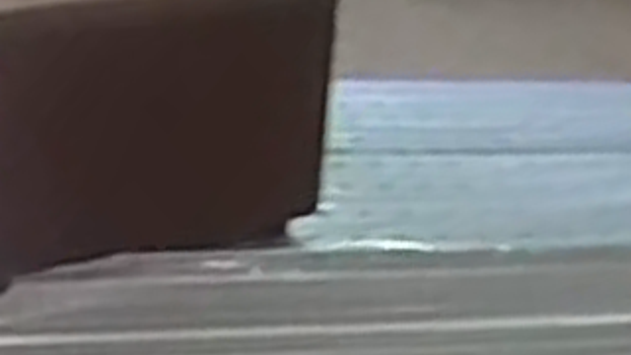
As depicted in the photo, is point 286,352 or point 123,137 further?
point 286,352

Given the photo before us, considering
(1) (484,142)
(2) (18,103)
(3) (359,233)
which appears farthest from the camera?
(1) (484,142)

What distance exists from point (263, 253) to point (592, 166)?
346 millimetres

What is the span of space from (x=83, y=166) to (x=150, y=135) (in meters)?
0.05

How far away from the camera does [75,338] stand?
1115 millimetres

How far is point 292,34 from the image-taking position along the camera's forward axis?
1.03 m

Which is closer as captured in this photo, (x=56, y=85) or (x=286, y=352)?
(x=56, y=85)

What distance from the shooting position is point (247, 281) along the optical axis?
45.67 inches

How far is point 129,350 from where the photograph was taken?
113.8 centimetres

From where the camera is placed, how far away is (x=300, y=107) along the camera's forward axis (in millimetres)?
1071

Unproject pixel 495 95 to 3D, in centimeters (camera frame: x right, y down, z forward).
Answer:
(17.5, -8.0, 144.6)

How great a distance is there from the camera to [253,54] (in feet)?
3.37

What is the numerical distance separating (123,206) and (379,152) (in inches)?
11.52

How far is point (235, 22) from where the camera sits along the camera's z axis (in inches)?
39.33

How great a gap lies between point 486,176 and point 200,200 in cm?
29.1

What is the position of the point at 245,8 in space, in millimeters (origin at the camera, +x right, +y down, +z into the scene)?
(-47, -113, 988)

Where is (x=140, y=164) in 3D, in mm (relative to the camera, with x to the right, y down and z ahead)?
(-124, -9, 1057)

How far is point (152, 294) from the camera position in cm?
112.8

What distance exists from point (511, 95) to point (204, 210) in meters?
0.46

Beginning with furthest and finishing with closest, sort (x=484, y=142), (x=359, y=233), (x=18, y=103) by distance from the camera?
(x=484, y=142)
(x=359, y=233)
(x=18, y=103)

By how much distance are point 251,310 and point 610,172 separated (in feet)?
1.20

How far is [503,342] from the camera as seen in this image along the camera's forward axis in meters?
1.24

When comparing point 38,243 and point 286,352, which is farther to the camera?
point 286,352
